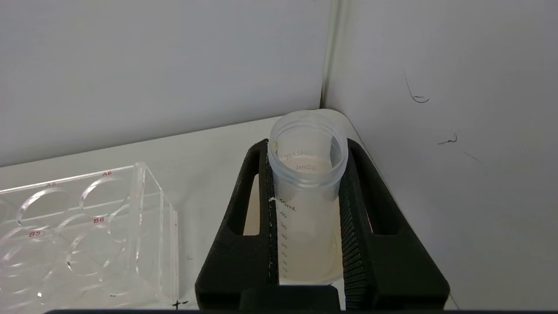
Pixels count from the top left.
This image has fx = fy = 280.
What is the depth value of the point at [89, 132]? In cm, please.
30.3
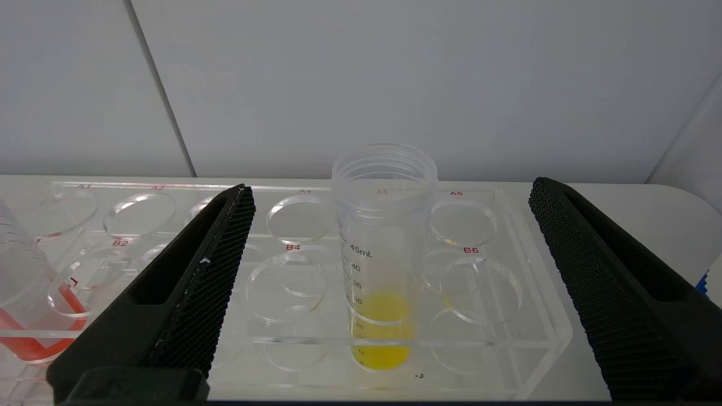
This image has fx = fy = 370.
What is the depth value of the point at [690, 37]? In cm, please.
24.5
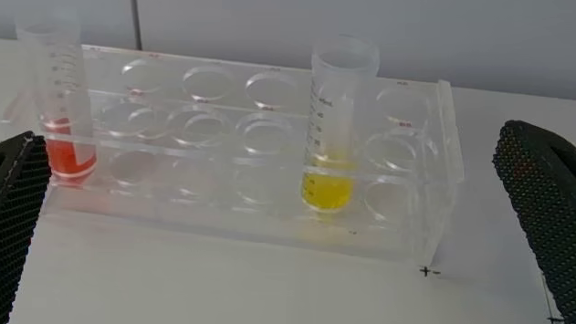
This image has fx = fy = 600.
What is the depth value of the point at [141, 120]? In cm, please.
33.3
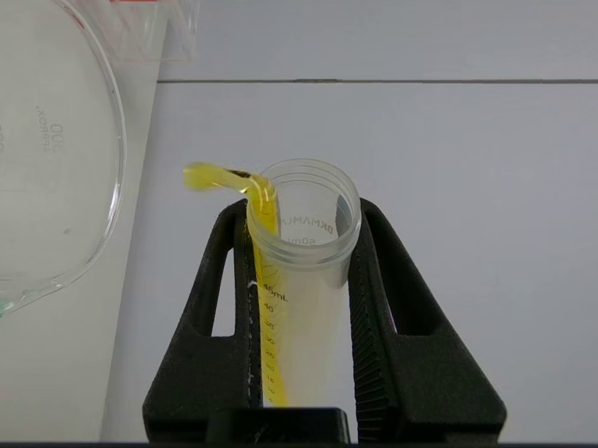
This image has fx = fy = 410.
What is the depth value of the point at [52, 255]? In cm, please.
25.8
